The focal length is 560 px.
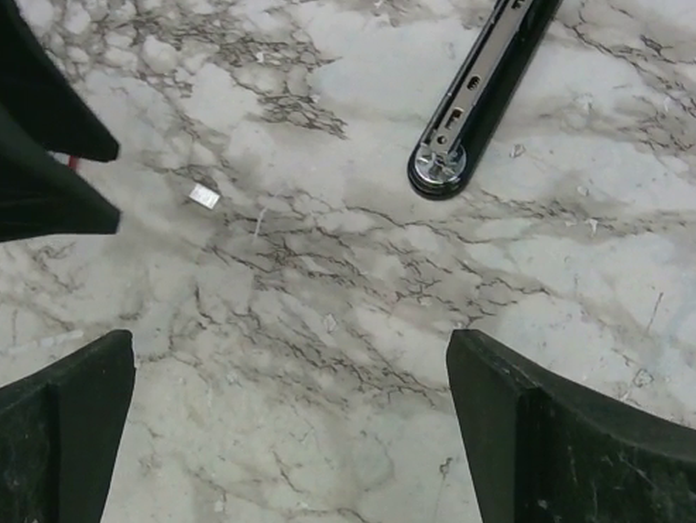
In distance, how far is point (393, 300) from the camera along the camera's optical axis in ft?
1.043

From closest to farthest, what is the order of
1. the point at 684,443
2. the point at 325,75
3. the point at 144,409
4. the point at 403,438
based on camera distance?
the point at 684,443 < the point at 403,438 < the point at 144,409 < the point at 325,75

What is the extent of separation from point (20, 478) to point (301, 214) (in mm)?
268

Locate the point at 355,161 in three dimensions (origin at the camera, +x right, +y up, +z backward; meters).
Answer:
(0.004, 0.061, -0.345)

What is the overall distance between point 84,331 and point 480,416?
12.46 inches

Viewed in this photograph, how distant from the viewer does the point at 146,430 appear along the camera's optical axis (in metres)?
0.335

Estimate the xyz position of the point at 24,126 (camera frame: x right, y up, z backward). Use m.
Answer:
(-0.159, 0.067, -0.265)

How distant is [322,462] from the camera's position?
0.305 metres

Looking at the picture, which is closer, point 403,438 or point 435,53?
point 403,438

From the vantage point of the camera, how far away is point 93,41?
425 millimetres

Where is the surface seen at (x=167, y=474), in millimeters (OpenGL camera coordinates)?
(-109, -128, -325)

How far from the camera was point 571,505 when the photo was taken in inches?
3.29

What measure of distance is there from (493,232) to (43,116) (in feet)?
0.792

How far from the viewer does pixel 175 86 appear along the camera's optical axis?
15.49 inches

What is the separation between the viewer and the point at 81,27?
0.432 meters

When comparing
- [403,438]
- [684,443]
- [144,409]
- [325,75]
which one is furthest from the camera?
[325,75]

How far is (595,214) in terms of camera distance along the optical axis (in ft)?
0.993

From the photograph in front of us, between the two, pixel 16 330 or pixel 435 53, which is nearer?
pixel 435 53

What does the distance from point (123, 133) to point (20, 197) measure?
0.181m

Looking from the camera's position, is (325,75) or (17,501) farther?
(325,75)

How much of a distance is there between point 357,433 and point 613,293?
152 mm

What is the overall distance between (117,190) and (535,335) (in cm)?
29.0

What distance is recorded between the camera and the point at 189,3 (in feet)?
1.342
